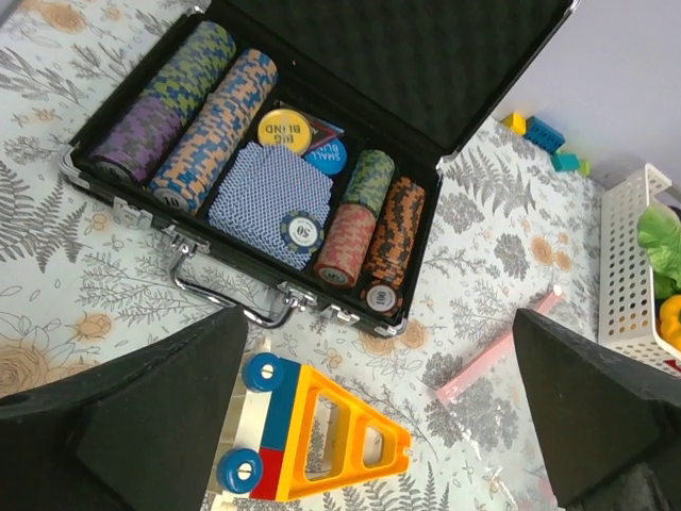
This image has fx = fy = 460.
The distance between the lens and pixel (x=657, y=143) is six hundred forty-one millimetres.
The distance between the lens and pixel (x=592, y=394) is eighty-nine millimetres.
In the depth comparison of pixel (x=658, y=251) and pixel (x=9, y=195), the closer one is pixel (x=9, y=195).
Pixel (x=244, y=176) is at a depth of four hundred five millimetres.
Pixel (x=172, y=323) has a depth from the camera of three hundred sixty-seven millimetres.
